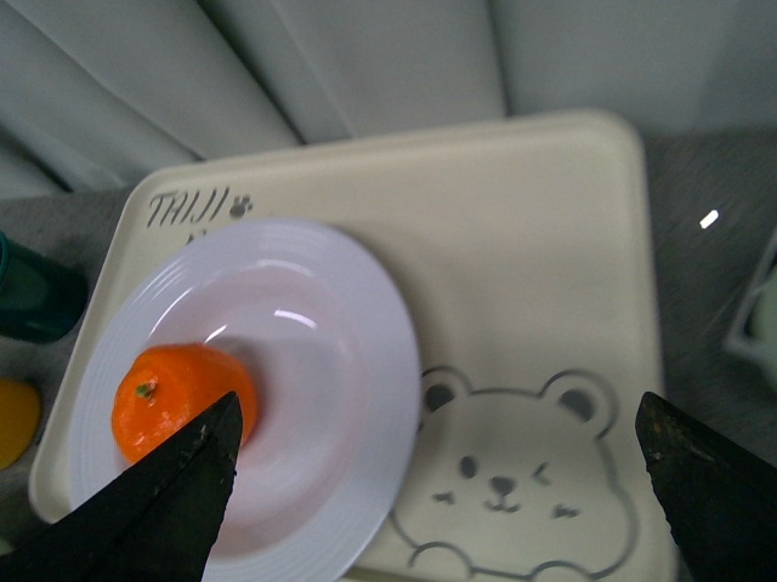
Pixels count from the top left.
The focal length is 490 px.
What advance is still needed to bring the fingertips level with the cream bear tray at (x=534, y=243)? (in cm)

Roughly 17.9cm ahead of the tips.

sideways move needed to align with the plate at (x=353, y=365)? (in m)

My estimate is 0.029m to the left.

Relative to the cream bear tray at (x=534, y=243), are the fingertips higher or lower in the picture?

In the picture, the fingertips appear lower than the cream bear tray at (x=534, y=243).

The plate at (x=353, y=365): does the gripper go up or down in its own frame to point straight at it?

For pointing at the plate at (x=353, y=365), the required vertical shift in the gripper's frame is down.

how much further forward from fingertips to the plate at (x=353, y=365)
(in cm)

Roughly 14.9cm ahead of the tips.

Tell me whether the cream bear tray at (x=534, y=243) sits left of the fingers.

nope

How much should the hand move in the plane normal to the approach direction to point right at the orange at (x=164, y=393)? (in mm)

The in-plane displacement from the gripper axis to the orange at (x=164, y=393) amounts to 123mm to the left and 96mm down.

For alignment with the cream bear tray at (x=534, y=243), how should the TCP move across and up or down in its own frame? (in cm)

It's 7.5cm to the right and 4.2cm down in the gripper's frame.

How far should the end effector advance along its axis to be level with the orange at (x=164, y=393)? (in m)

0.112m in the pointing direction.

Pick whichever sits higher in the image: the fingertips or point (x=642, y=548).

The fingertips are higher in the image.

